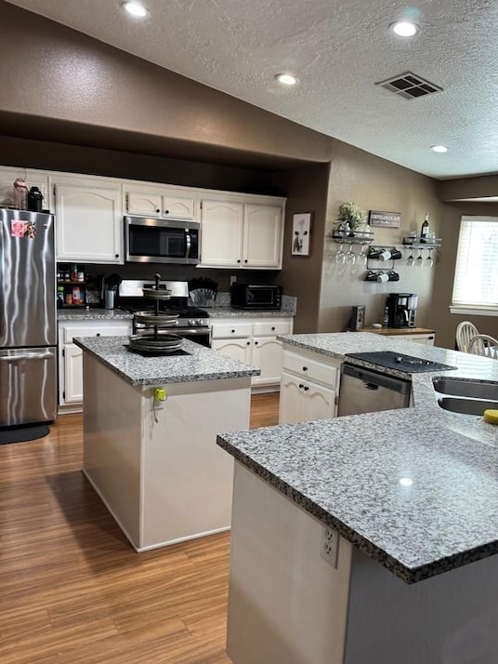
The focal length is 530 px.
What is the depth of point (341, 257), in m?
5.531
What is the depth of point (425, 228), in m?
6.074
